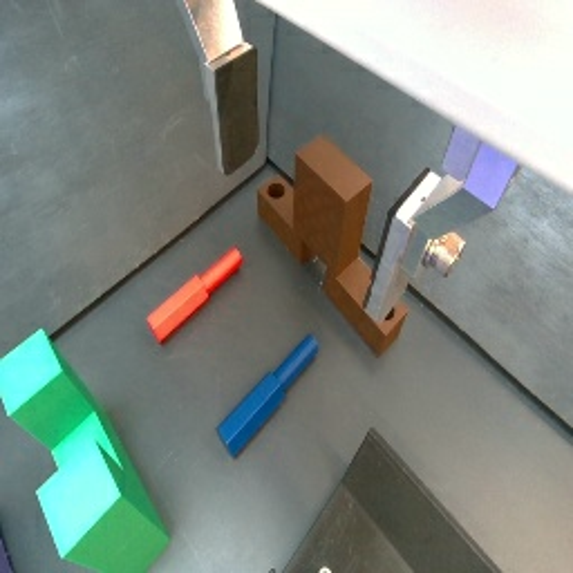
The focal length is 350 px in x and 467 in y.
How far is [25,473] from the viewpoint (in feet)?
0.887

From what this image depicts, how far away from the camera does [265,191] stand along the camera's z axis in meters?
0.379

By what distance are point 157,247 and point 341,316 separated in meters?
0.197

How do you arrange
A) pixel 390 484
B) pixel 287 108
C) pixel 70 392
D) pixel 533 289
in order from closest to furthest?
pixel 70 392, pixel 390 484, pixel 533 289, pixel 287 108

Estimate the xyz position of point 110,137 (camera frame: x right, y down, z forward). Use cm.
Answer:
(-16.4, -11.0, 33.7)

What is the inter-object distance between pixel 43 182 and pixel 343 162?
0.265 meters

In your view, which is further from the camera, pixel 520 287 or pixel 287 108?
pixel 287 108

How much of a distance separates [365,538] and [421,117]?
264mm

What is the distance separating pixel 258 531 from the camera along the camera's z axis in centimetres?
25.3

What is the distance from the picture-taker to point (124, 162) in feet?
1.133

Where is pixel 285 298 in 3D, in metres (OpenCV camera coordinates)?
(0.006, 0.007, 0.348)

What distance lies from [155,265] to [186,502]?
18.4 centimetres

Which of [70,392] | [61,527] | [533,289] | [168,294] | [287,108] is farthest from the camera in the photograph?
[287,108]

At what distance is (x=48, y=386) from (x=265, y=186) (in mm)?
250

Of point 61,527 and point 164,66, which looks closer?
point 61,527

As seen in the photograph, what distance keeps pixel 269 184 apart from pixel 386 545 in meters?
0.273

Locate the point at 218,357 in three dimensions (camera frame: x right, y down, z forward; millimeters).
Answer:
(-56, 46, 317)

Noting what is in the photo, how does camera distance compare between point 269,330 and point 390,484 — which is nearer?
point 390,484

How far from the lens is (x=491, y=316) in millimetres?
309

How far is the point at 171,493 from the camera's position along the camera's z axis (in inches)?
10.40

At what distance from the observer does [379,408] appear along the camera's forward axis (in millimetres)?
295

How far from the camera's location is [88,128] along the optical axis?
326 mm

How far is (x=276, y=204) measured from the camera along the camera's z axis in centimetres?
36.8
